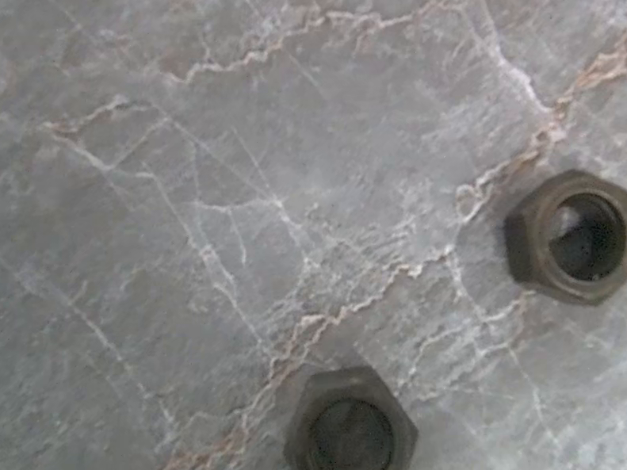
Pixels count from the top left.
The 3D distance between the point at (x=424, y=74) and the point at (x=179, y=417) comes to 78 mm.
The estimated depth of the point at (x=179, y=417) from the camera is 100 mm.
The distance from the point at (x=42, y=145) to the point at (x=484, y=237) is 87 mm.
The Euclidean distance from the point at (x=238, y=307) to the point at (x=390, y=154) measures 40 mm.
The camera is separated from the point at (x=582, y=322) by 102 mm.
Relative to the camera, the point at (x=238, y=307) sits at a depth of 102 mm.
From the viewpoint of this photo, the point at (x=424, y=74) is 106 mm away.
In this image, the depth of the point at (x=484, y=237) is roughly 103 mm.
